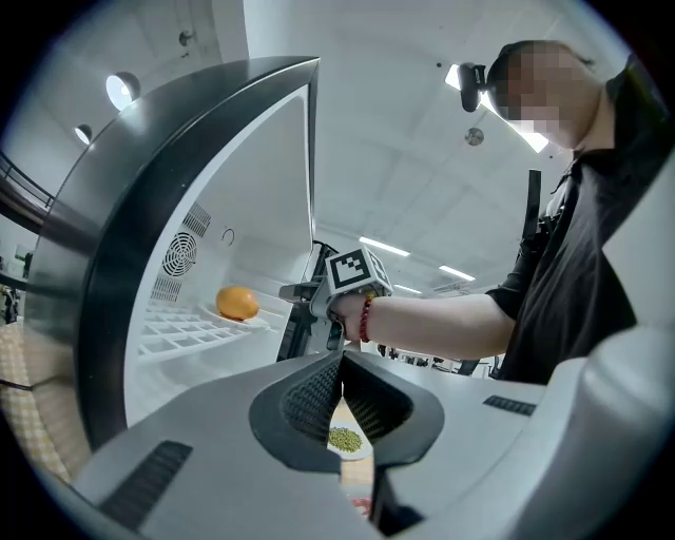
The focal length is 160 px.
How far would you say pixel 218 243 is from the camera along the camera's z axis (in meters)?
0.324

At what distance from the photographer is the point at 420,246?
3.937 m

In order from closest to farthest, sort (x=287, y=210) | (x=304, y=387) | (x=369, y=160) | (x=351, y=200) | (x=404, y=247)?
(x=304, y=387) < (x=287, y=210) < (x=369, y=160) < (x=351, y=200) < (x=404, y=247)

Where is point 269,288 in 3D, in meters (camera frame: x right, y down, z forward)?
(-0.185, 0.045, 0.394)

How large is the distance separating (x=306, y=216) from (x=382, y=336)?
0.242 m

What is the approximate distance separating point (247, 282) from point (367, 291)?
333 millimetres

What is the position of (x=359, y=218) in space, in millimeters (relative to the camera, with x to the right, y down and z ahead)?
(475, -1323, 3866)

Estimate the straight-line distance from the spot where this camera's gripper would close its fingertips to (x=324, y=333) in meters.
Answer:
0.117

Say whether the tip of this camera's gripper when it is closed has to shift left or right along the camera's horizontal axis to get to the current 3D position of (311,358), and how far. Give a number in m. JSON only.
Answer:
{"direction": "left", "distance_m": 0.026}

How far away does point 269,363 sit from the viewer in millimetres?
351

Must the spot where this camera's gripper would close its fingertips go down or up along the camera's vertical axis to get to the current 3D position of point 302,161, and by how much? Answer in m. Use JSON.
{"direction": "up", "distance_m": 0.187}

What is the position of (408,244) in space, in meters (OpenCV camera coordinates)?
(1.827, -0.728, 4.023)

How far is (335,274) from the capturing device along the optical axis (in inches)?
8.73

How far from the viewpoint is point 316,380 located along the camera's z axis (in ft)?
0.252

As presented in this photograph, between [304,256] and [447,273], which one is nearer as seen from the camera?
[304,256]

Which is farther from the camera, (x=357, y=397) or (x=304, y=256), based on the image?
(x=304, y=256)

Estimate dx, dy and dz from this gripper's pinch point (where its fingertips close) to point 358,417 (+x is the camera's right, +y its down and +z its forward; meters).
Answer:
(0.004, 0.042, -0.028)

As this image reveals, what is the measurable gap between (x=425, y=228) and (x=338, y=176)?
7.448 feet

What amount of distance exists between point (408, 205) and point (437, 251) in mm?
1700

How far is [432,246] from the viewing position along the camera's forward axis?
12.404 ft

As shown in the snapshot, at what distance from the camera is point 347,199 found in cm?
342.8

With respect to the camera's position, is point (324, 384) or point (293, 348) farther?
point (293, 348)

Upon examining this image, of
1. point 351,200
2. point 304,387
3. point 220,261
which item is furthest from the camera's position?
point 351,200

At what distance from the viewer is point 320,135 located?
84.93 inches

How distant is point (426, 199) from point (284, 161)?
3.382m

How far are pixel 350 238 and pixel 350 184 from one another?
1786 mm

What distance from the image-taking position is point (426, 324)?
191 mm
